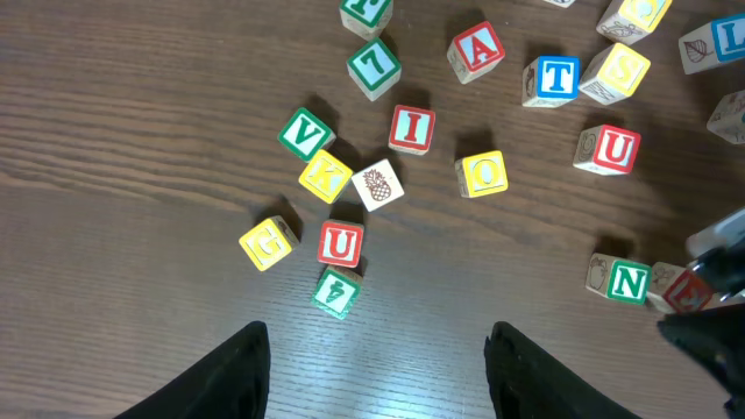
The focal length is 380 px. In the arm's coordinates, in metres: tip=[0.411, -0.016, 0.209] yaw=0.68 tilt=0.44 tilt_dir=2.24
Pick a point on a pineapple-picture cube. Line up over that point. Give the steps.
Pineapple-picture cube: pixel (376, 182)
Spot straight below the gripper: (372, 246)
Offset right in the picture ≈ 0.002 m
Offset up in the picture ≈ 0.051 m
Picture right, in the arm's axes = (cos(yaw), sin(yaw)) = (cos(0.68), sin(0.68)) = (0.778, 0.629)
Picture up, in the arm's axes = (-sin(yaw), cos(yaw)) = (-0.629, 0.778)
Move = offset right * picture right + offset up * picture up = 0.002 * (0.778, 0.629) + 0.051 * (-0.629, 0.778) = (-0.031, 0.041) m
Target = tip + move = (0.411, -0.016) + (-0.031, 0.041) = (0.380, 0.025) m
Length of the move = sqrt((-0.031)^2 + 0.041^2) = 0.051 m
Already lined up (within 0.02 m)? 0.051 >= 0.02, so no
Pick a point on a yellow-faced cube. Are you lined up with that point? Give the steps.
Yellow-faced cube: pixel (480, 169)
Spot straight below the gripper: (372, 246)
Offset right in the picture ≈ 0.078 m
Offset up in the picture ≈ 0.062 m
Picture right, in the arm's axes = (cos(yaw), sin(yaw)) = (cos(0.68), sin(0.68)) = (0.778, 0.629)
Picture up, in the arm's axes = (-sin(yaw), cos(yaw)) = (-0.629, 0.778)
Move = offset right * picture right + offset up * picture up = 0.078 * (0.778, 0.629) + 0.062 * (-0.629, 0.778) = (0.022, 0.097) m
Target = tip + move = (0.411, -0.016) + (0.022, 0.097) = (0.433, 0.081) m
Length of the move = sqrt(0.022^2 + 0.097^2) = 0.099 m
Lined up (within 0.02 m)? 0.099 >= 0.02, so no
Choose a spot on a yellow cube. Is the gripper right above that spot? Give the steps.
Yellow cube: pixel (270, 240)
Spot straight below the gripper: (372, 246)
Offset right in the picture ≈ -0.075 m
Offset up in the picture ≈ 0.007 m
Picture right, in the arm's axes = (cos(yaw), sin(yaw)) = (cos(0.68), sin(0.68)) = (0.778, 0.629)
Picture up, in the arm's axes = (-sin(yaw), cos(yaw)) = (-0.629, 0.778)
Move = offset right * picture right + offset up * picture up = -0.075 * (0.778, 0.629) + 0.007 * (-0.629, 0.778) = (-0.063, -0.042) m
Target = tip + move = (0.411, -0.016) + (-0.063, -0.042) = (0.348, -0.058) m
Length of the move = sqrt((-0.063)^2 + (-0.042)^2) = 0.076 m
Lined up (within 0.02 m)? 0.076 >= 0.02, so no
